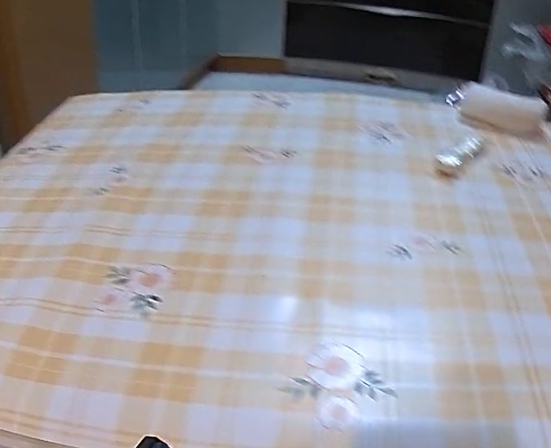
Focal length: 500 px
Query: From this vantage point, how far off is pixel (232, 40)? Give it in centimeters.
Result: approximately 226.0 centimeters
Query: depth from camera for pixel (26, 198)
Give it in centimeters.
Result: approximately 52.6 centimeters
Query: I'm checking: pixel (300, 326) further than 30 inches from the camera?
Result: no
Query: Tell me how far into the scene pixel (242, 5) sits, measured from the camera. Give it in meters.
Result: approximately 2.151 meters
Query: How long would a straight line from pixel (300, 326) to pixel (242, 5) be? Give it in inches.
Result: approximately 82.8 inches
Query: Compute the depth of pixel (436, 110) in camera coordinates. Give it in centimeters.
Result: approximately 71.0 centimeters
